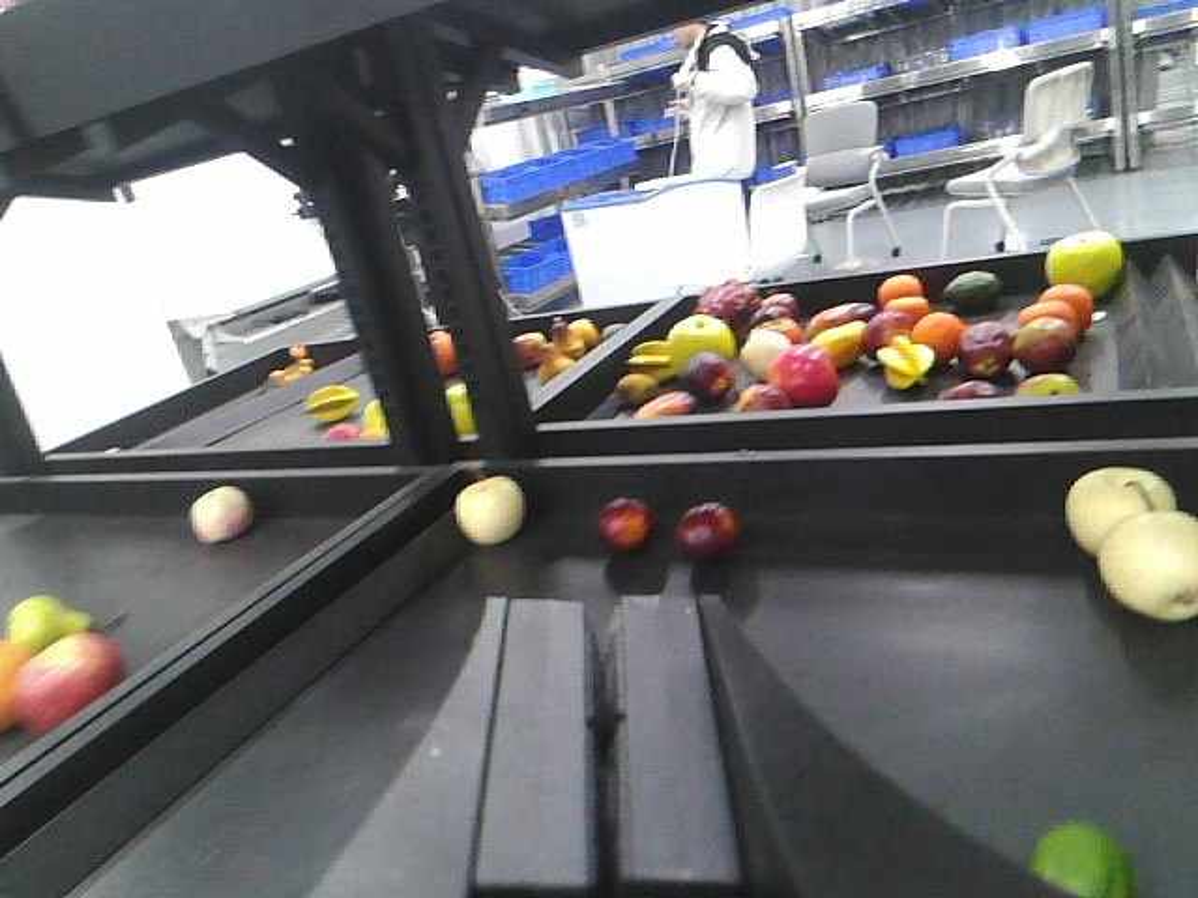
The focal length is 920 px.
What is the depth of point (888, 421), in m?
1.05
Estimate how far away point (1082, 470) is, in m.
0.87
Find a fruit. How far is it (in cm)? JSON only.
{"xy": [489, 506], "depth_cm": 110.3}
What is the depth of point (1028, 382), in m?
1.03
